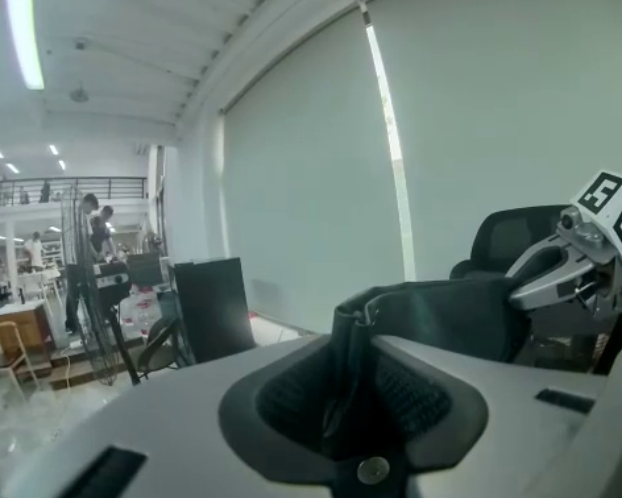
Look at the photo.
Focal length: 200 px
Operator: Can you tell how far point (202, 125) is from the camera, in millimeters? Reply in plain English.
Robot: The depth of point (202, 125) is 1939 millimeters.
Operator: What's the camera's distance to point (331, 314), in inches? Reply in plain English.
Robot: The camera is separated from point (331, 314) by 48.9 inches.
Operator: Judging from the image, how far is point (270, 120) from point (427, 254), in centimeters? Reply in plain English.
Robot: The direct distance between point (270, 120) and point (427, 254) works out to 152.4 centimeters.
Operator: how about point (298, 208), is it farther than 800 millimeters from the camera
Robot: Yes.
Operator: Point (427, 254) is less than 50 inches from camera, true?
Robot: Yes.
